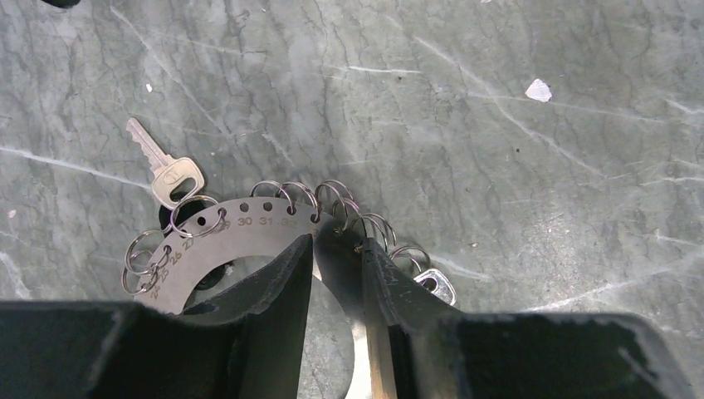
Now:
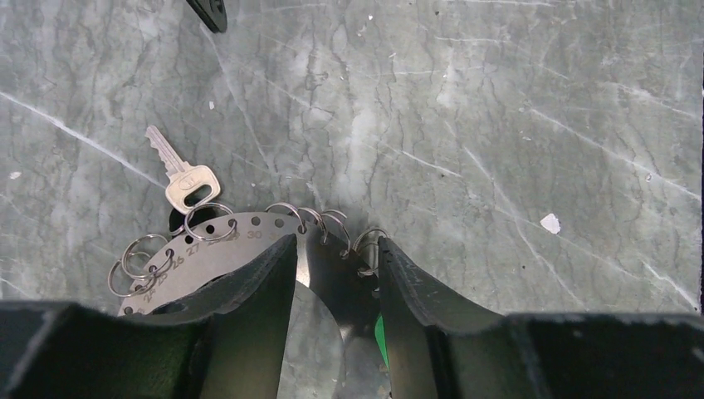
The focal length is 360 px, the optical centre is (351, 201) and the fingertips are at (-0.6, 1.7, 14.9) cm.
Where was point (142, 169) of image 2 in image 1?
[111, 173]
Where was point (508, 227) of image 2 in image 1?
[489, 111]
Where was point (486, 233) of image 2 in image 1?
[465, 126]
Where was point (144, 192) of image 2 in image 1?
[119, 194]
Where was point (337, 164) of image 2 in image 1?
[286, 104]
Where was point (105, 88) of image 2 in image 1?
[52, 106]
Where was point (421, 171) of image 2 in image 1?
[375, 81]
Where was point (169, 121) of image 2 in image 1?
[118, 118]
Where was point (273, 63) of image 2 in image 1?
[191, 21]
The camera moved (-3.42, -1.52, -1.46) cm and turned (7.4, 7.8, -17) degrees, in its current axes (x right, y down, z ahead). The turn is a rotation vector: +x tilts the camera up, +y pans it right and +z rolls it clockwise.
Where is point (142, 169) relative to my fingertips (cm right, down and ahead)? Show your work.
In image 1: (111, 173)
Lens distortion: small
Corrected for the turn = (111, 173) rotated by (-7.4, -7.8, 17) degrees = (52, 136)
Disparity in x = 52 − 142 = -90 px
Pixels from centre = 52 − 351 = -299 px
Depth = (focal length × move right − pixels from centre × move ahead) ÷ disparity = (360 × (-3.42) − (-299) × (-1.46)) ÷ (-90) = (-1231.2 − 436.54) ÷ (-90) = -1667.74 ÷ (-90) = 18.5 cm
Right of the camera = (x − centre x) × depth ÷ focal length = (142 − 351) × 18.5 ÷ 360 = -10.7 cm
Down from the camera = (y − centre y) × depth ÷ focal length = (169 − 201) × 18.5 ÷ 360 = -1.6 cm
From the fingertips = (right, down, depth) − fingertips = (-10.7, -1.6, 18.5) − (-0.6, 1.7, 14.9) = (-10.1, -3.3, 3.6) cm
Between the fingers? no
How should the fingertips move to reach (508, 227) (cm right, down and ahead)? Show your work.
In image 1: (489, 111)
Lens distortion: small
Corrected for the turn = (489, 111) rotated by (-7.4, -7.8, 17) degrees = (446, 196)
Disparity in x = 446 − 508 = -62 px
Pixels from centre = 446 − 351 = 95 px
Depth = (focal length × move right − pixels from centre × move ahead) ÷ disparity = (360 × (-3.42) − 95 × (-1.46)) ÷ (-62) = (-1231.2 − (-138.7)) ÷ (-62) = -1092.5 ÷ (-62) = 17.6 cm
Right of the camera = (x − centre x) × depth ÷ focal length = (508 − 351) × 17.6 ÷ 360 = 7.7 cm
Down from the camera = (y − centre y) × depth ÷ focal length = (227 − 201) × 17.6 ÷ 360 = 1.3 cm
From the fingertips = (right, down, depth) − fingertips = (7.7, 1.3, 17.6) − (-0.6, 1.7, 14.9) = (8.3, -0.4, 2.7) cm
Between the fingers? no
